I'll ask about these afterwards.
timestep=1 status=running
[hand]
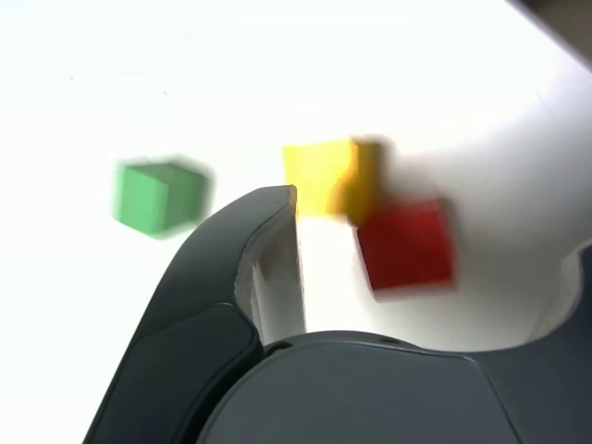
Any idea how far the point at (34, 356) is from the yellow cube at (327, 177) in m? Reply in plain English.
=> Measured in 3D, the distance from the point at (34, 356) to the yellow cube at (327, 177) is 0.427 metres.
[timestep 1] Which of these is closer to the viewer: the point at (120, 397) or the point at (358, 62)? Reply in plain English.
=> Out of the point at (120, 397) and the point at (358, 62), closest to the camera is the point at (120, 397).
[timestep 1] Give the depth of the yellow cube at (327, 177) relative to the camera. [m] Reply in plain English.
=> The yellow cube at (327, 177) is at a depth of 0.181 metres.
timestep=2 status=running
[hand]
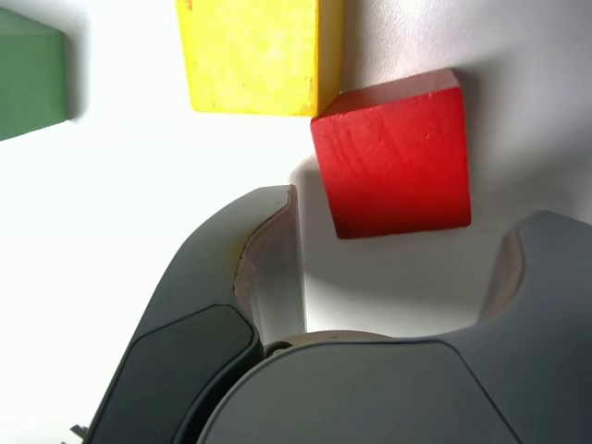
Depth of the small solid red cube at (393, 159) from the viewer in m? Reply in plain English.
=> The range from the camera to the small solid red cube at (393, 159) is 0.103 metres.
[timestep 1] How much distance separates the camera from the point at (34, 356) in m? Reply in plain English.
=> The scene depth at the point at (34, 356) is 0.410 metres.
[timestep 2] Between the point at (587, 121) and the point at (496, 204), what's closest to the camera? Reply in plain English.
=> Between the point at (587, 121) and the point at (496, 204), the lens is nearest to the point at (587, 121).
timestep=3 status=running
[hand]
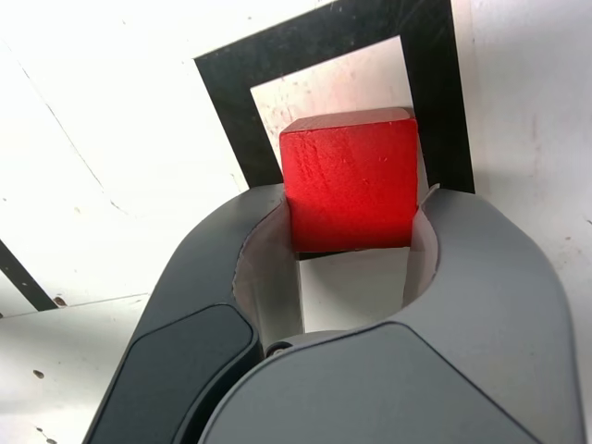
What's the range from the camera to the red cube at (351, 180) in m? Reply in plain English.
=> Measured from the camera, the red cube at (351, 180) is 0.109 metres away.
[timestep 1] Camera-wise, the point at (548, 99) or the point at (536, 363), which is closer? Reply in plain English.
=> Depth-wise, of the point at (548, 99) and the point at (536, 363), the nearer is the point at (536, 363).
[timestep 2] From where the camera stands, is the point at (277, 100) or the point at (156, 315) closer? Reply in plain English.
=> The nearer to the camera, of the point at (277, 100) and the point at (156, 315), is the point at (156, 315).
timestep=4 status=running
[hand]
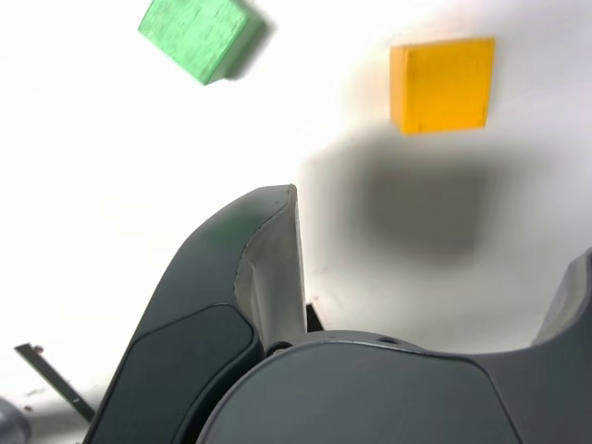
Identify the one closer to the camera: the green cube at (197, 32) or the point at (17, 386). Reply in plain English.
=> Between the green cube at (197, 32) and the point at (17, 386), the one that comes first in depth is the green cube at (197, 32).
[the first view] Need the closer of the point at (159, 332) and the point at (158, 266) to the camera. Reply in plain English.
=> Between the point at (159, 332) and the point at (158, 266), the one closer to the camera is the point at (159, 332).
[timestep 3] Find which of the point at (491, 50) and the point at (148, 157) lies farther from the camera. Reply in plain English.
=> Between the point at (491, 50) and the point at (148, 157), the one lying at greater depth is the point at (148, 157).
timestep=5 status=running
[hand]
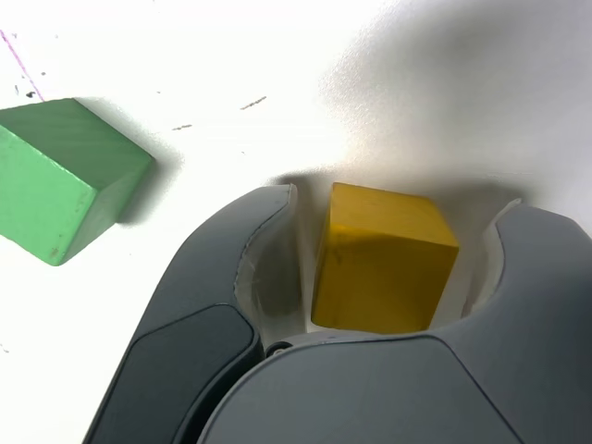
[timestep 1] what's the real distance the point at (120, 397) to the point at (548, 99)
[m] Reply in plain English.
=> A string stretched from the point at (120, 397) to the point at (548, 99) would measure 0.202 metres.
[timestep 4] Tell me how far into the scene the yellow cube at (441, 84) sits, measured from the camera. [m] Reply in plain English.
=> The distance from the camera to the yellow cube at (441, 84) is 0.172 metres.
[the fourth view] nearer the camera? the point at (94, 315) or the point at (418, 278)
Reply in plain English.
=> Between the point at (418, 278) and the point at (94, 315), the nearer to the camera turns out to be the point at (418, 278).
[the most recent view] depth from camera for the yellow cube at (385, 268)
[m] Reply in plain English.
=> The distance between the camera and the yellow cube at (385, 268) comes out to 0.112 metres.
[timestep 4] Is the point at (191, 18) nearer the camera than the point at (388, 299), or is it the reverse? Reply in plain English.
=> Of the point at (191, 18) and the point at (388, 299), nearest the camera position is the point at (191, 18).
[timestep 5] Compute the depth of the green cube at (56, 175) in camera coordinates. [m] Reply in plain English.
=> The photo places the green cube at (56, 175) at a depth of 0.115 metres.
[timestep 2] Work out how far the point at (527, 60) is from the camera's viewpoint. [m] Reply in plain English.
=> The distance between the camera and the point at (527, 60) comes out to 0.113 metres.
